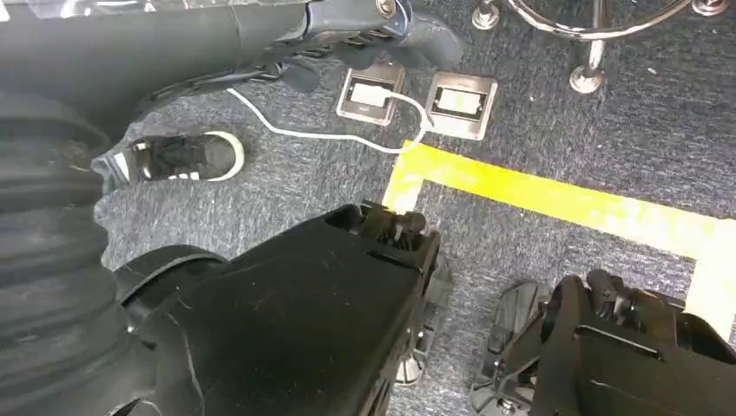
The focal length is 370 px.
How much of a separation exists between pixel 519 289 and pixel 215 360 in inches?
24.90

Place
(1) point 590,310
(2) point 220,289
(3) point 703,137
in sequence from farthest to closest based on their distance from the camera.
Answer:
(3) point 703,137 > (1) point 590,310 > (2) point 220,289

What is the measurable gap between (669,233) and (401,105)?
541 millimetres

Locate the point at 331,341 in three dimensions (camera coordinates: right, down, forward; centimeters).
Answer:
(-1.9, 5.9, 16.6)

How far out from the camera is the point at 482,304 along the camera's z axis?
71.1 cm

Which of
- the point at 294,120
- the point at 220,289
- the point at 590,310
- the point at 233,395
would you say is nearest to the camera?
the point at 233,395

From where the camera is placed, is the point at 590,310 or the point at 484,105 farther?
the point at 484,105

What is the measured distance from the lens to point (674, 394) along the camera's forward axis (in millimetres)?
166

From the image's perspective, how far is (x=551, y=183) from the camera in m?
0.69

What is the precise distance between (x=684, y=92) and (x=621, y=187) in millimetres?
192

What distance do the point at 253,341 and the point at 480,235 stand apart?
617 mm

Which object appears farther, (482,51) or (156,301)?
(482,51)

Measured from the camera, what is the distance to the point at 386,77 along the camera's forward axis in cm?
80.5

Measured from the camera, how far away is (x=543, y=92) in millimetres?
703

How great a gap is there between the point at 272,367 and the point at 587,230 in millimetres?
667

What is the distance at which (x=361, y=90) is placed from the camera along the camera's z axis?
2.694ft

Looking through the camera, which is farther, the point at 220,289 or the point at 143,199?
the point at 143,199

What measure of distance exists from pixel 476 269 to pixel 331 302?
57.6 cm

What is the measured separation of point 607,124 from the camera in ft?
2.18

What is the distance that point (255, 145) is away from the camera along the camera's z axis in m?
0.89

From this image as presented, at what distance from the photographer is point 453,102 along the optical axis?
29.51 inches

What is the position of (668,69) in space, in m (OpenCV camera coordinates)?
(0.518, -0.246, 0.646)

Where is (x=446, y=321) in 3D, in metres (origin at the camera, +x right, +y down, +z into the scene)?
(0.142, 0.222, 0.730)
